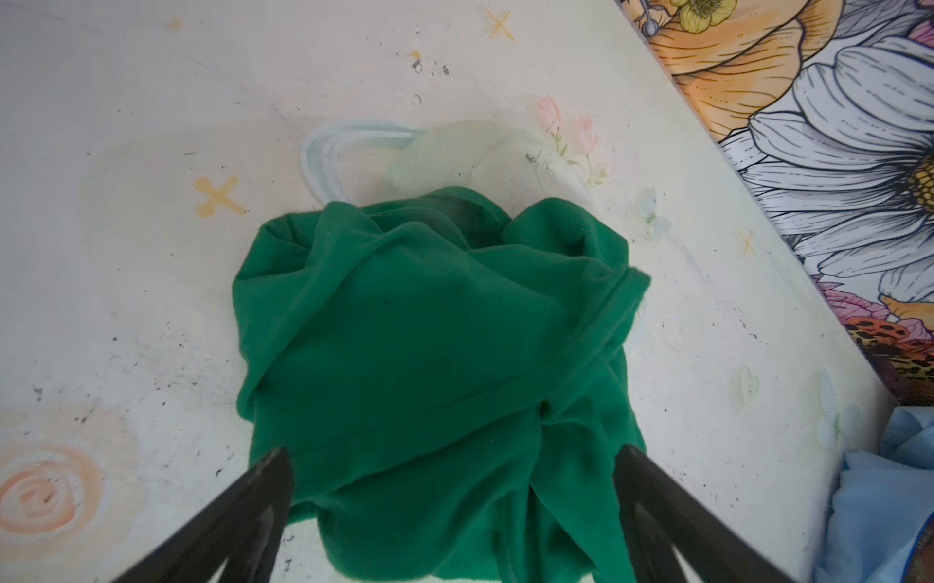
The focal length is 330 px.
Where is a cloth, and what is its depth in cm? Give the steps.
Pixel: (436, 322)
Edges: (245, 380), (625, 387)
Span in the image = √((625 − 245)² + (387 − 380)²) = 380 px
True span ≈ 14.5 cm
Distance from the camera = focal length × true span / span in the image = 330 × 14.5 / 380 = 12.6 cm
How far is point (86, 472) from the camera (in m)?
0.136
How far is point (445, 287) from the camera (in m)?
0.117
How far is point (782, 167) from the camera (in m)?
0.358
